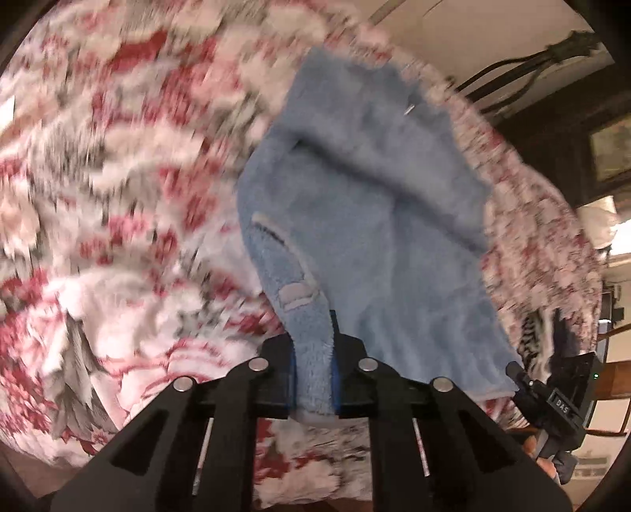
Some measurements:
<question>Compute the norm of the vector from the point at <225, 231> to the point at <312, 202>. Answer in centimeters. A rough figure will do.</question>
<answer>8 cm.</answer>
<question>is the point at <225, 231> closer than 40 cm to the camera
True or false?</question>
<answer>True.</answer>
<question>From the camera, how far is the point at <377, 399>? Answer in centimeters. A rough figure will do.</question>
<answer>6 cm.</answer>
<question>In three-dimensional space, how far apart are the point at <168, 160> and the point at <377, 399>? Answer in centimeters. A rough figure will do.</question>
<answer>20 cm.</answer>
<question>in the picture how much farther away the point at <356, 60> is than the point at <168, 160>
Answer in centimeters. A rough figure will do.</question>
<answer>10 cm.</answer>
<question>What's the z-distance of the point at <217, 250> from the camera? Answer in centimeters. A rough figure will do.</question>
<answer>17 cm.</answer>
